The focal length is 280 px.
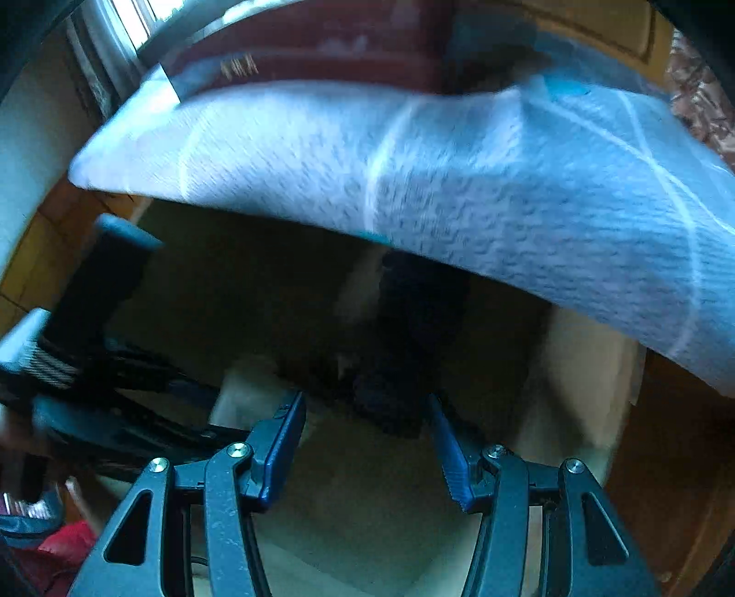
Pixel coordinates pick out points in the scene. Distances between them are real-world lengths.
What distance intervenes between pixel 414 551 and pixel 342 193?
232mm

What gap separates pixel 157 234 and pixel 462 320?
25.8 centimetres

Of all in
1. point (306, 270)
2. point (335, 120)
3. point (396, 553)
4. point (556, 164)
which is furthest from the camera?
point (306, 270)

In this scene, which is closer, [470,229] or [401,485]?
[470,229]

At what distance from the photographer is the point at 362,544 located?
16.6 centimetres

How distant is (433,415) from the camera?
0.355 feet

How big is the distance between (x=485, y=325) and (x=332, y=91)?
0.613 ft

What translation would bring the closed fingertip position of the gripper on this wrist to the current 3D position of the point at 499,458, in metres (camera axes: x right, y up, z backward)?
(0.040, -0.006, 0.057)

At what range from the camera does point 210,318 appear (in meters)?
0.228

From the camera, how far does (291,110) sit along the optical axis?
0.301 feet

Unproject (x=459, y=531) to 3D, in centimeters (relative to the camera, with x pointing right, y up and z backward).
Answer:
(6.8, -15.4, -15.5)

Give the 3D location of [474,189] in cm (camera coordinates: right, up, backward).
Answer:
(3.0, 3.6, -6.8)

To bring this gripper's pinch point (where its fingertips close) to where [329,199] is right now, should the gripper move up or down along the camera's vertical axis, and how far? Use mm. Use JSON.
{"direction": "up", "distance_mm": 77}

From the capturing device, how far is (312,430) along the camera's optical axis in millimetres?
202

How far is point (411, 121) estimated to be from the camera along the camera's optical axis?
0.076m

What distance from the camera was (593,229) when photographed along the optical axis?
0.057 meters

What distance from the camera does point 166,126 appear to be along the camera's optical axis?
0.125 metres

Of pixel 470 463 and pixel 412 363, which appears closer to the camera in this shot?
pixel 470 463

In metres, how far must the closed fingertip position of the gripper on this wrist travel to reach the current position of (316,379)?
0.092

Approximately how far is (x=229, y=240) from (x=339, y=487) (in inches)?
9.53

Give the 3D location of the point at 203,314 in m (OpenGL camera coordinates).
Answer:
(-0.146, 0.005, -0.227)

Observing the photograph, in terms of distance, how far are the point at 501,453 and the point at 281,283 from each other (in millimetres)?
220

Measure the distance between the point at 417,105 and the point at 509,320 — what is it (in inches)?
6.85

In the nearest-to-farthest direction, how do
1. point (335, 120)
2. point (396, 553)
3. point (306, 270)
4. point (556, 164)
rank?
point (556, 164) < point (335, 120) < point (396, 553) < point (306, 270)

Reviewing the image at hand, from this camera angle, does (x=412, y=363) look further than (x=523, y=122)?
Yes

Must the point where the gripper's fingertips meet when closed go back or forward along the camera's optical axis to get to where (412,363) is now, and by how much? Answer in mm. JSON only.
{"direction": "forward", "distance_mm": 65}

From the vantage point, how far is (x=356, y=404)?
0.641ft
